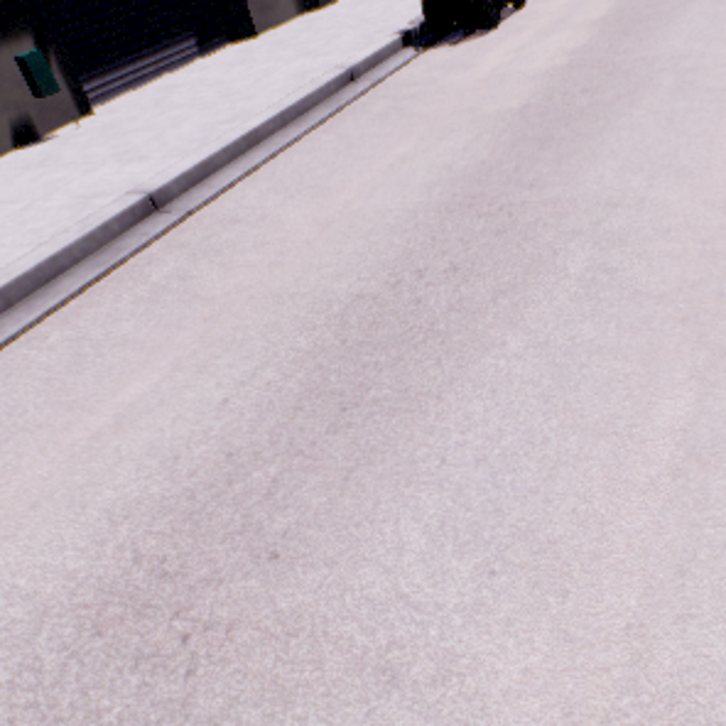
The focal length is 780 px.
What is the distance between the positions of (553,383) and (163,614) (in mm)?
2506

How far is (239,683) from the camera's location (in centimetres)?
334

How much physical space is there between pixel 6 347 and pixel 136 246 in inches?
71.0

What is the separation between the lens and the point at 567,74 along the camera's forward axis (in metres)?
11.0

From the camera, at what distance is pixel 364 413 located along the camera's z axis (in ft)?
16.2

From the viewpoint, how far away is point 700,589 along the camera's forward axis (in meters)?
3.04

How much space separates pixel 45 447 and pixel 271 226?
11.7 ft

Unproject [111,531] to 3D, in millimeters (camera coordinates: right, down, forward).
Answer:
(-1348, 961, 4564)

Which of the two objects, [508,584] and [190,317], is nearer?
[508,584]

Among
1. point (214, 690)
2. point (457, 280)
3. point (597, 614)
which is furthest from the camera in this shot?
point (457, 280)

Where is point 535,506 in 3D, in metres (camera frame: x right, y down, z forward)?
(0.87, 0.72, 3.78)

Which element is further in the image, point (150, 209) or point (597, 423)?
point (150, 209)

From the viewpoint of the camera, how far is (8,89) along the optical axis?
1276 cm

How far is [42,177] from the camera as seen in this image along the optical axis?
11.0 metres

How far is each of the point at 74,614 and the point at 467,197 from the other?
5299 millimetres

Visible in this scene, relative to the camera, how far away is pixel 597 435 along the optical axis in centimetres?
413

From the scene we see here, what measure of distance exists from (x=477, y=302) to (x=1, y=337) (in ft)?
13.2

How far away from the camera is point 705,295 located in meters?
5.12

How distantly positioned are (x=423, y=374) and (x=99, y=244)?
4.72 m

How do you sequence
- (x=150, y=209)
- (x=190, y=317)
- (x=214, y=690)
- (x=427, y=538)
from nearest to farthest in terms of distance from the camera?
(x=214, y=690) < (x=427, y=538) < (x=190, y=317) < (x=150, y=209)

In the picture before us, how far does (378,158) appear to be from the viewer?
9.57m

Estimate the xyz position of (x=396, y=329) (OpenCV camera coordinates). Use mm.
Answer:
(274, -206, 5801)

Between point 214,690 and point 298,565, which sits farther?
point 298,565
